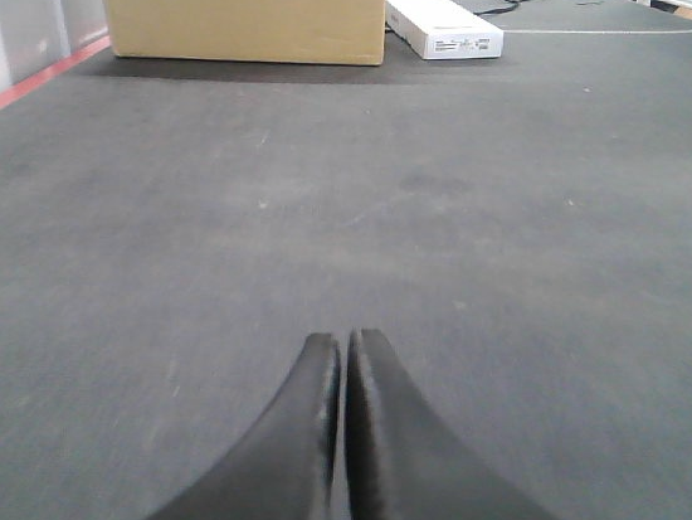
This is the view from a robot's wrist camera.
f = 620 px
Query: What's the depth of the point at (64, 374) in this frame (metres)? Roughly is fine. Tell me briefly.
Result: Relative to the camera, the point at (64, 374) sits at a depth of 0.36 m.
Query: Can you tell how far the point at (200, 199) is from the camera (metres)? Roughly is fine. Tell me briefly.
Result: From the viewpoint of this photo, the point at (200, 199) is 0.57 m away.
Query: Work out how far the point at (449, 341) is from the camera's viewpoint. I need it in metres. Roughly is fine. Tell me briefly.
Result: The depth of the point at (449, 341) is 0.39 m.
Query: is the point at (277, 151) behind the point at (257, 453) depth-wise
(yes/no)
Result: yes
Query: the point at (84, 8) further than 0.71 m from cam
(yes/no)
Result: yes
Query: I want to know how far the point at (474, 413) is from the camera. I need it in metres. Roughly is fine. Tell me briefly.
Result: The camera is separated from the point at (474, 413) by 0.34 m.
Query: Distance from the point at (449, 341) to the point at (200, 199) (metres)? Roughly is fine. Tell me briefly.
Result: The 3D distance between the point at (200, 199) and the point at (449, 341) comes to 0.28 m.
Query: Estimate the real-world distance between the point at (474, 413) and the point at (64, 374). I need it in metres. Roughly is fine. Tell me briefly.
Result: As the crow flies, the point at (474, 413) to the point at (64, 374) is 0.23 m.
